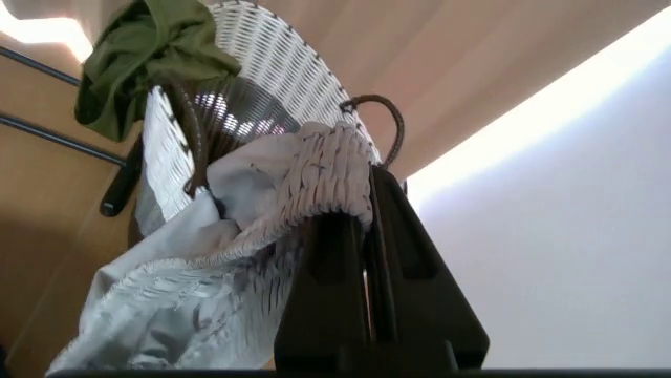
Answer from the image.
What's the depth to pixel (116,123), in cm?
roughly 44.9 centimeters
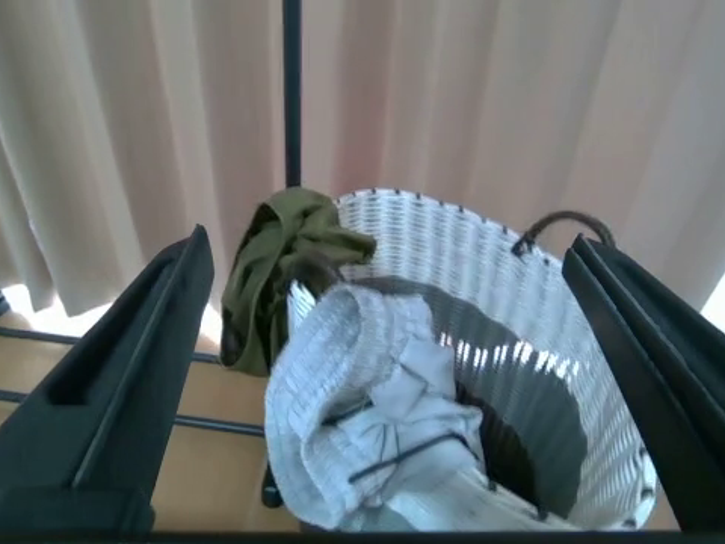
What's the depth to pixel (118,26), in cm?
roughly 75.7 centimeters
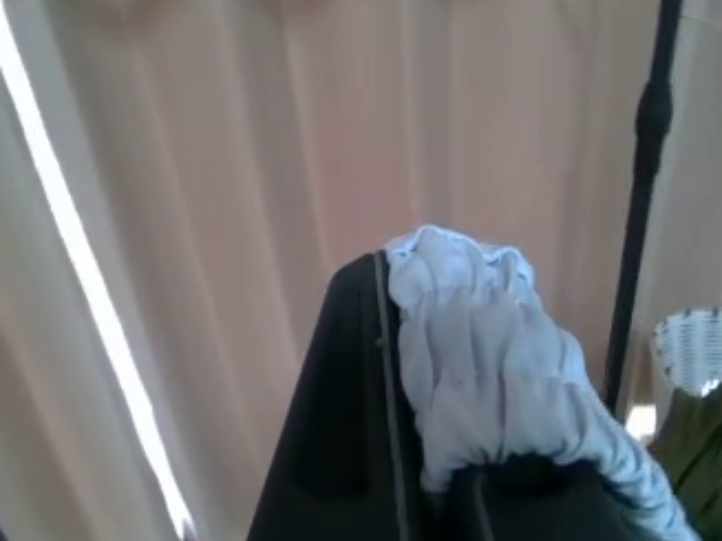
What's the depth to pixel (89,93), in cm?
roughly 68.3 centimeters
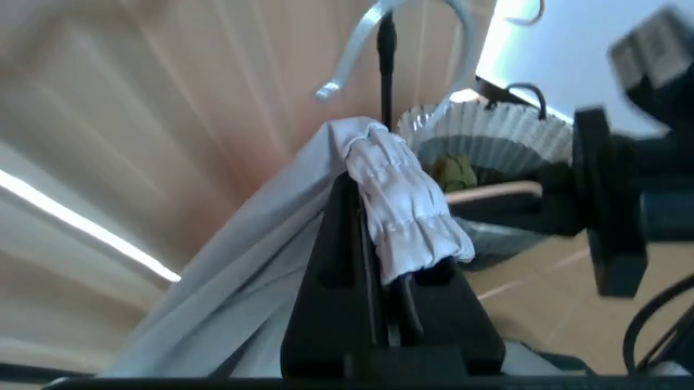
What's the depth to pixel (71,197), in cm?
roughly 54.6 centimeters
